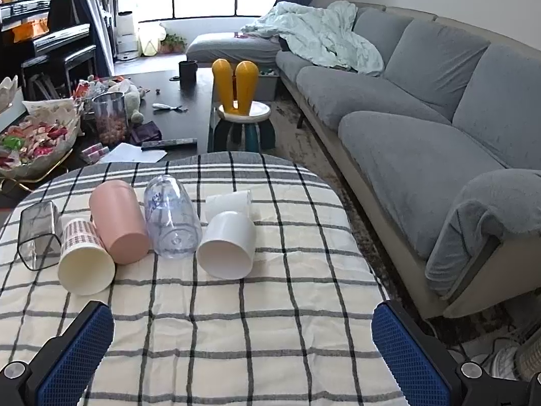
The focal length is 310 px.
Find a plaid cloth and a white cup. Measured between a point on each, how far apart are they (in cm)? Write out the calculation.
Plaid cloth: pixel (250, 399), depth ~ 26.4 cm
White cup: pixel (225, 253), depth ~ 35.4 cm
Gap across the image ~ 13.7 cm
Depth gap = 35.4 - 26.4 = 9.0 cm
Distance = sqrt(gap across the image**2 + depth gap**2) = sqrt(13.7**2 + 9.0**2) = 16.4 cm
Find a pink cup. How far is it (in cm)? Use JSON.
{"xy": [117, 216], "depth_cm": 38.3}
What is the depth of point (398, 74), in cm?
154.2
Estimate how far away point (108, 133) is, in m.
0.840
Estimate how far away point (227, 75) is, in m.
1.313
